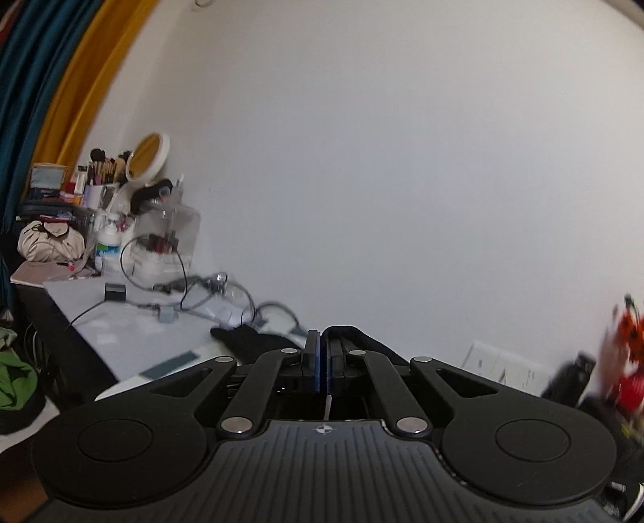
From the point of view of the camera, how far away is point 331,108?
761 mm

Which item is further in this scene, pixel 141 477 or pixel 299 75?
pixel 299 75

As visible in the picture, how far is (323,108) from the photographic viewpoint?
767mm

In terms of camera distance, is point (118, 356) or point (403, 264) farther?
point (403, 264)

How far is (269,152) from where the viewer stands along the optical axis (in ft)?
2.648

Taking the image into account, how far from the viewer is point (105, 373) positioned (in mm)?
345

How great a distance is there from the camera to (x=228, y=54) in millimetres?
847

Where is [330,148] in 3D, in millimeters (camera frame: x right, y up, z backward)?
(20, 331, -762)

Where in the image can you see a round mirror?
(147,161)

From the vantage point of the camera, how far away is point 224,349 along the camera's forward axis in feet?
1.890

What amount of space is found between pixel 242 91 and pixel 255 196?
0.386 metres

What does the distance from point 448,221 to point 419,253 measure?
109 mm

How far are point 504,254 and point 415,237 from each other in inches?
9.18

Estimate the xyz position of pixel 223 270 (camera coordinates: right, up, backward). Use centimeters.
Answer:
(-29.2, 0.2, -84.6)

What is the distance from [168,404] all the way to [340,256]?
704mm

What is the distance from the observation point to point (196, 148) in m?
0.866

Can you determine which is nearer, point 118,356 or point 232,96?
point 118,356

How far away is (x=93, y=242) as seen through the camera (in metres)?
0.688

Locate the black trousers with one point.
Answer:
(354, 336)

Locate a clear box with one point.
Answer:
(167,237)
